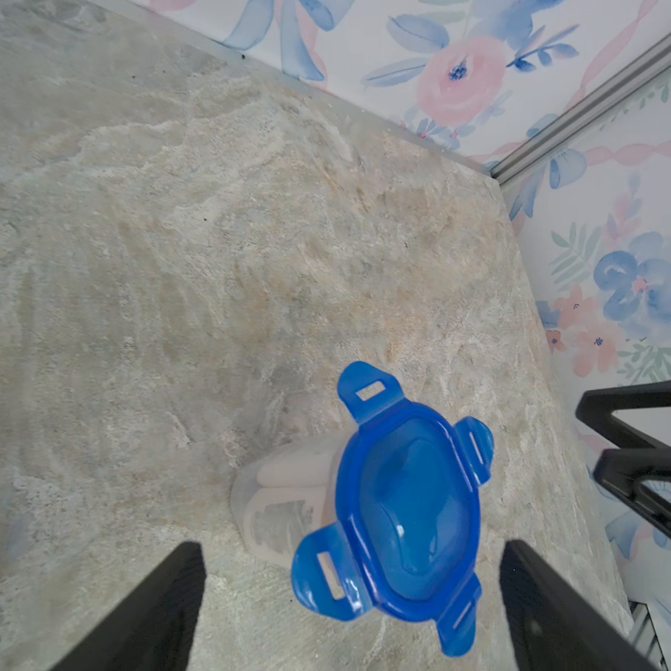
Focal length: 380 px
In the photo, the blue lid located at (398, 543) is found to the right of the gripper.
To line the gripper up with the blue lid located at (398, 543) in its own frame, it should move 1.8 cm right and 5.2 cm down.
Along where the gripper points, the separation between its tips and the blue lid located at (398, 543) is 4.1 cm.
